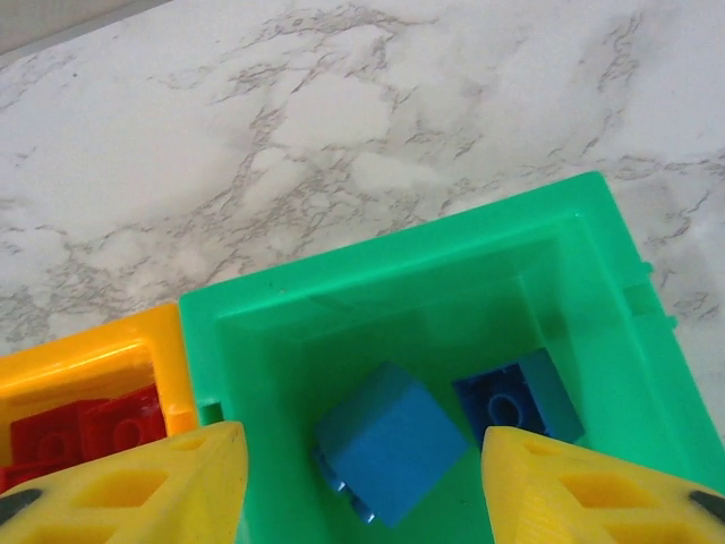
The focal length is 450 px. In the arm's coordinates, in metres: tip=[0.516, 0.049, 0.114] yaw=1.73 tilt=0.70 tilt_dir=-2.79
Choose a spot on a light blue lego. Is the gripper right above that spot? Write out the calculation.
Light blue lego: at (391, 443)
Going straight down, the gripper lands at: (387, 431)
Offset right in the image ≈ 0.001 m
Offset up in the image ≈ -0.003 m
Image right, in the arm's axes = (cos(yaw), sin(yaw)) = (cos(1.73), sin(1.73)) = (-0.159, 0.987)
Image up, in the arm's axes = (-sin(yaw), cos(yaw)) = (-0.987, -0.159)
Move = offset right * image right + offset up * image up = 0.001 * (-0.159, 0.987) + (-0.003) * (-0.987, -0.159) = (0.003, 0.001) m
New position = tip + move = (0.516, 0.049) + (0.003, 0.001) = (0.519, 0.050) m
Length of the move = sqrt(0.003^2 + 0.001^2) = 0.003 m
Lined up (within 0.02 m)? 0.003 < 0.02, so yes
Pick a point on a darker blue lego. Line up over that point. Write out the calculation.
Darker blue lego: at (515, 397)
Going straight down, the gripper lands at: (387, 431)
Offset right in the image ≈ 0.041 m
Offset up in the image ≈ 0.011 m
Image right, in the arm's axes = (cos(yaw), sin(yaw)) = (cos(1.73), sin(1.73)) = (-0.159, 0.987)
Image up, in the arm's axes = (-sin(yaw), cos(yaw)) = (-0.987, -0.159)
Move = offset right * image right + offset up * image up = 0.041 * (-0.159, 0.987) + 0.011 * (-0.987, -0.159) = (-0.017, 0.039) m
New position = tip + move = (0.516, 0.049) + (-0.017, 0.039) = (0.499, 0.088) m
Length of the move = sqrt((-0.017)^2 + 0.039^2) = 0.043 m
Lined up before the move (within 0.02 m)? 0.043 >= 0.02, so no
